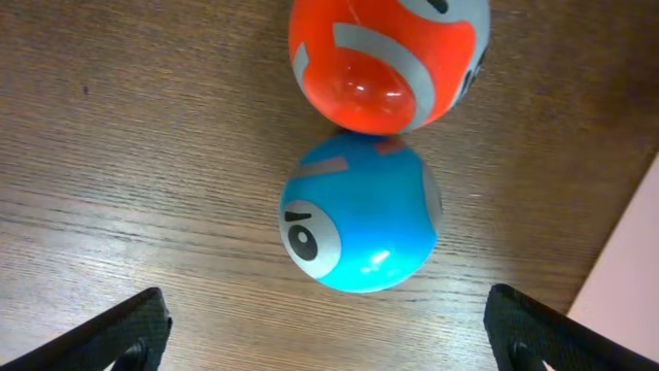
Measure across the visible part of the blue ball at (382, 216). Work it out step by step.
Physical size ≈ 5.4 cm
Edge pixels: (281, 202), (438, 225)
Apparent size = sqrt((438 - 281)^2 + (225 - 202)^2) = 159 px
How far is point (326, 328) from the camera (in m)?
0.191
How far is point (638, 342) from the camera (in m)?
0.180
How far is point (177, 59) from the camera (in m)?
0.143
